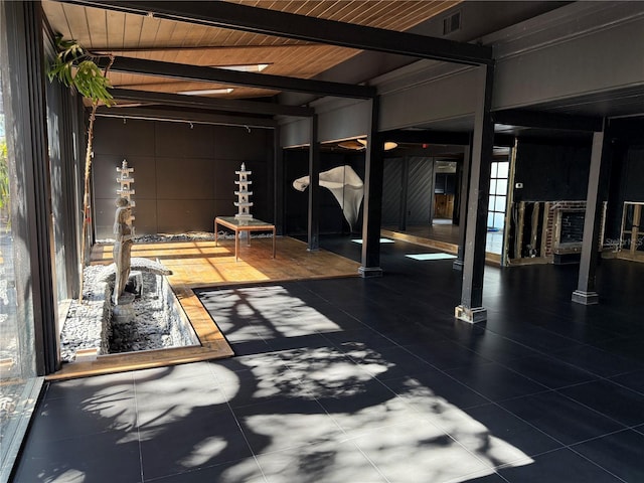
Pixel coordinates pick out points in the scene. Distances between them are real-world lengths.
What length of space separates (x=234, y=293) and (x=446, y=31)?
13.3ft

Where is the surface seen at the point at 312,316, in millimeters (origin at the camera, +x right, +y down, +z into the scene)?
(-108, 845, 5160)

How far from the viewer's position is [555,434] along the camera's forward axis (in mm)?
2842

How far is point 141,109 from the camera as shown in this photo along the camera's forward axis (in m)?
10.1

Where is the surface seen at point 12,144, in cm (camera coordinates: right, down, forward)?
(-205, -64, 304)

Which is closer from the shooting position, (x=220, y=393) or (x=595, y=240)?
(x=220, y=393)

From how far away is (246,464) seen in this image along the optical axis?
249cm

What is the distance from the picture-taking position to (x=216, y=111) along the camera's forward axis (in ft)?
37.2

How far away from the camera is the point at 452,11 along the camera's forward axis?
4.85m

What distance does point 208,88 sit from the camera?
28.1 feet

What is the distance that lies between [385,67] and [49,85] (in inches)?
164

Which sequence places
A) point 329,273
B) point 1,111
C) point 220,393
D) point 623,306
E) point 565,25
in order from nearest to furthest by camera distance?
point 1,111 → point 220,393 → point 565,25 → point 623,306 → point 329,273

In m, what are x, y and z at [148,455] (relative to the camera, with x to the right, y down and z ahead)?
(-0.97, 1.19, 2.56)

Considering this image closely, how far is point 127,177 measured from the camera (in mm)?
10281

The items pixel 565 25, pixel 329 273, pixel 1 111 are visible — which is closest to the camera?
pixel 1 111

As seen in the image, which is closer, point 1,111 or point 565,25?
point 1,111

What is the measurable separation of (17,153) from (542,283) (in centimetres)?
691

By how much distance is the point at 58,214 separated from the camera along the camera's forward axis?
17.6 ft

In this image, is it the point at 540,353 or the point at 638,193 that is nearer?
the point at 540,353

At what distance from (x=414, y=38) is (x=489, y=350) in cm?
296

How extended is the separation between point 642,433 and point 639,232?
25.3 ft

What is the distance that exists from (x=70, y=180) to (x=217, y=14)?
12.5 feet

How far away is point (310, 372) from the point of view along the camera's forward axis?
3.68 meters
